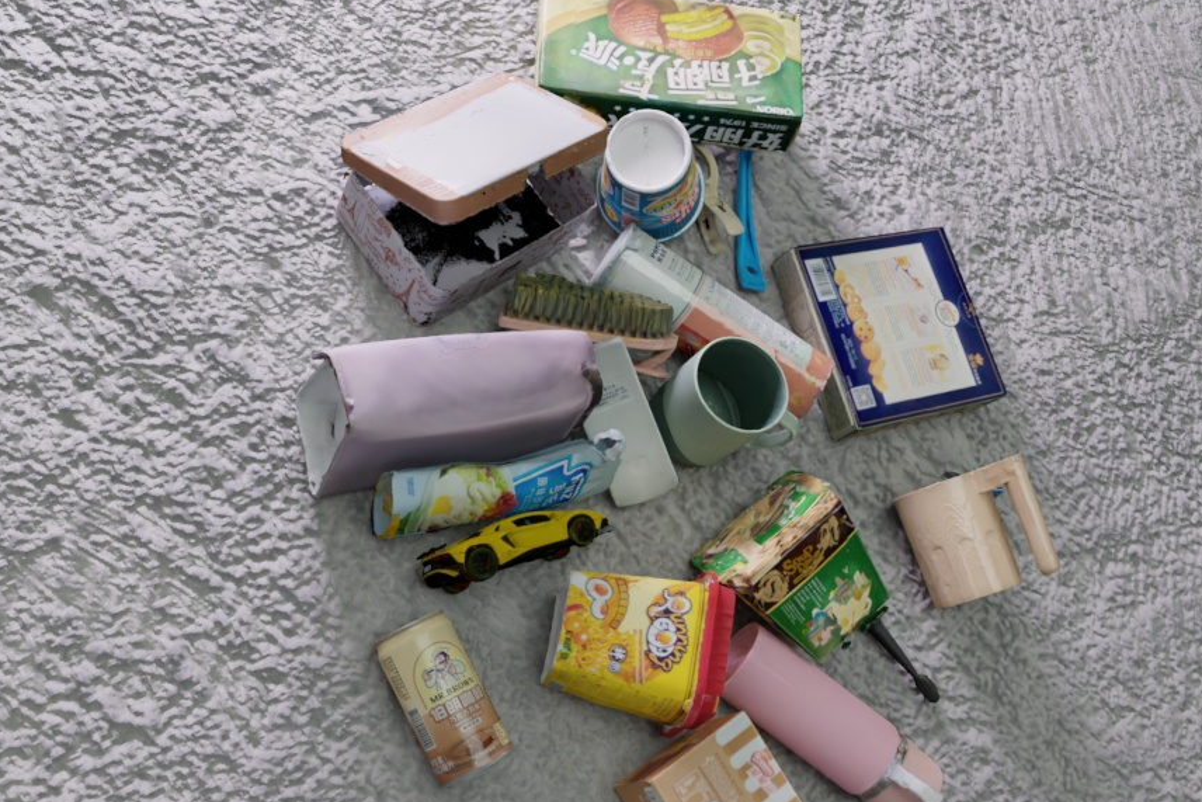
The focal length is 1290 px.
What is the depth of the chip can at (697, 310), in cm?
110.8
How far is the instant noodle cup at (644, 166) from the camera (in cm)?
109.2
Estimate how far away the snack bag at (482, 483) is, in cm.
96.5
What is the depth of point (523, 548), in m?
0.955
